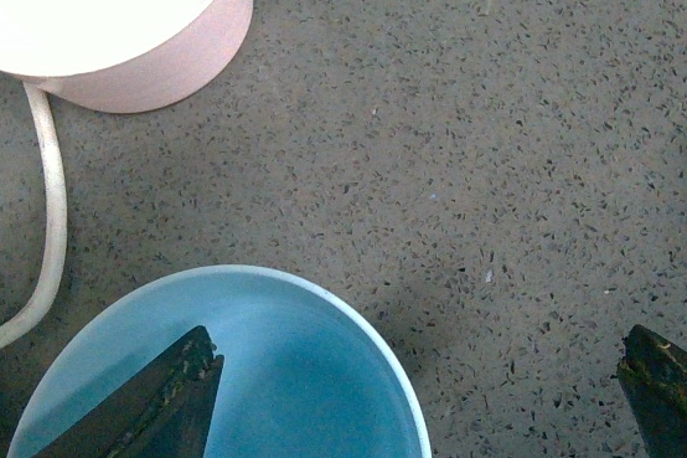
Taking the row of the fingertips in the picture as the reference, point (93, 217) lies above it.
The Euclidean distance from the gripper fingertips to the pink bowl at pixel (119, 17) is 0.196 m.
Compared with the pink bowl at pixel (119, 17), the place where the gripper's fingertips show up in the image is lower.
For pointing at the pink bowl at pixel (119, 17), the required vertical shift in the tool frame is up.
